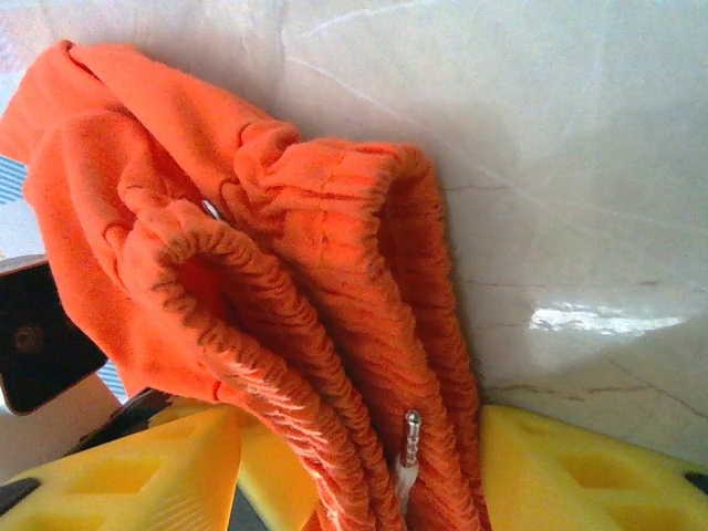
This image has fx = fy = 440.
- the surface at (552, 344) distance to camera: 2.9 in
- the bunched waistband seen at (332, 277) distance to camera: 2.9 in
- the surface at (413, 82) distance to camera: 2.8 in
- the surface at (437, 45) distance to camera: 2.5 in
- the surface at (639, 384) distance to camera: 2.5 in
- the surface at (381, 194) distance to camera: 2.7 in
